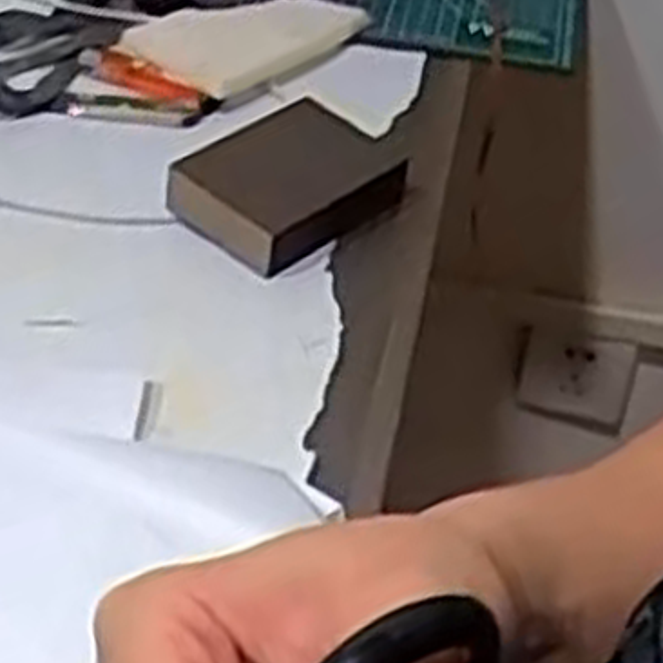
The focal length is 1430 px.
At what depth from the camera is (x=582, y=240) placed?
1.185m

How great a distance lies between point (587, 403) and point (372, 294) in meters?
0.595

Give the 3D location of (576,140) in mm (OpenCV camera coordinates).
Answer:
(191, -150, 1136)

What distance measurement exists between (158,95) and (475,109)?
180 millimetres

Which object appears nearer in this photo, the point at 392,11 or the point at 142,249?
the point at 142,249

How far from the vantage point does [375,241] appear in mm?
692

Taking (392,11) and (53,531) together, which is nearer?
(53,531)

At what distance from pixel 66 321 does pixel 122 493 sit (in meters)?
0.122

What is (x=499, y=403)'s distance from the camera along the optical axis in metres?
1.229

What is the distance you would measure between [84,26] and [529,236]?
0.467m

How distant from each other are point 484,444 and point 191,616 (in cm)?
97.3

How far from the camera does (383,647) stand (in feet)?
0.780

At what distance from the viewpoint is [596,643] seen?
349 mm

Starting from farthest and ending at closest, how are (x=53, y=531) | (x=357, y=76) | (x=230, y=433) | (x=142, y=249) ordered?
(x=357, y=76) → (x=142, y=249) → (x=230, y=433) → (x=53, y=531)

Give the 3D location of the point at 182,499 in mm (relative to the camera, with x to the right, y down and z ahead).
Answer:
(-54, 60, 515)

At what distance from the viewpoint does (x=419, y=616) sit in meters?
0.243

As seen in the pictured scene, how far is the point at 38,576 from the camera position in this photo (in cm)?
49.1

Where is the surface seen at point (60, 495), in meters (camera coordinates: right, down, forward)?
(-0.099, 0.060, 0.517)

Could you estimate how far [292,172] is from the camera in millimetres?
669

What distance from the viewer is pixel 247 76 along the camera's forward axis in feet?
2.531

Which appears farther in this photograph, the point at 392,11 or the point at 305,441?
the point at 392,11

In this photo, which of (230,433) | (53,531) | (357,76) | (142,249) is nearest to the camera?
(53,531)

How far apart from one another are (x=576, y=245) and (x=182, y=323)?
2.054 feet
